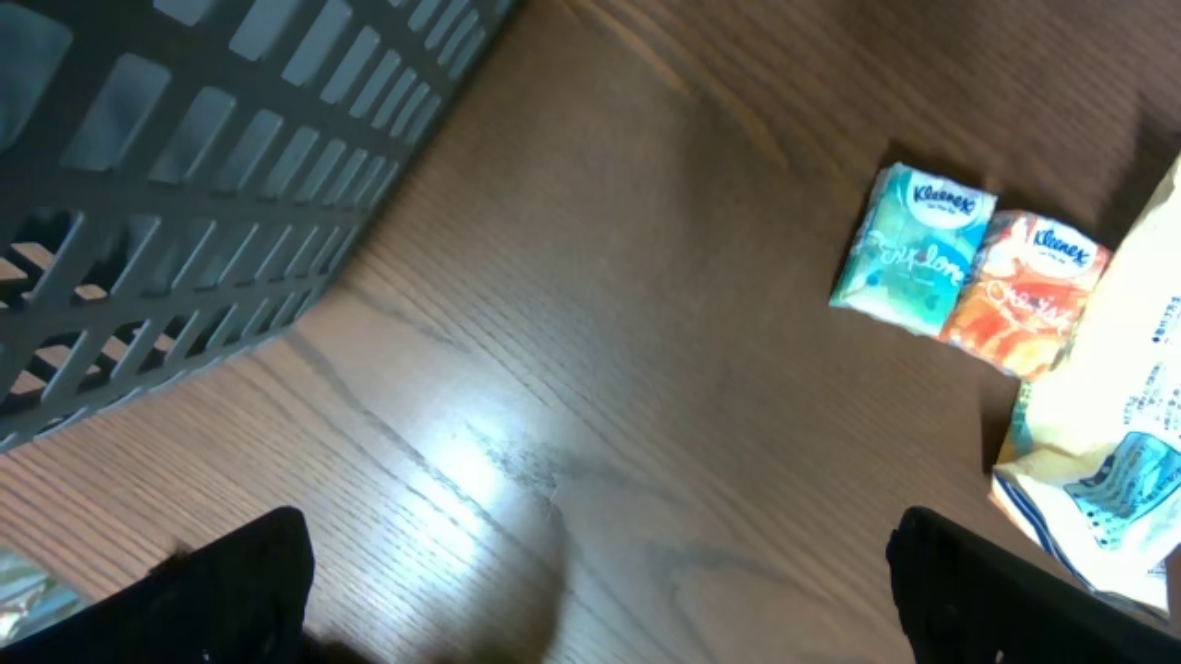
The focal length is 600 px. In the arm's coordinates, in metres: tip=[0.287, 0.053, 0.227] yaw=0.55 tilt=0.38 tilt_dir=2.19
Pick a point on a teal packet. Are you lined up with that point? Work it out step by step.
Teal packet: at (908, 266)
Where the gripper would land: (605, 362)
Error right in the image ≈ 0.146 m
Error up in the image ≈ 0.052 m
Image right, in the arm's axes = (cos(yaw), sin(yaw)) = (cos(0.55), sin(0.55)) = (0.853, 0.523)
Image up, in the arm's axes = (-sin(yaw), cos(yaw)) = (-0.523, 0.853)
Move = error right × image right + error up × image up = 0.146 × (0.853, 0.523) + 0.052 × (-0.523, 0.853) = (0.097, 0.121) m
New position = tip + move = (0.287, 0.053) + (0.097, 0.121) = (0.384, 0.174) m
Length of the move = √(0.097² + 0.121²) = 0.155 m
Lined up (within 0.02 m)? 0.155 ≥ 0.02, so no
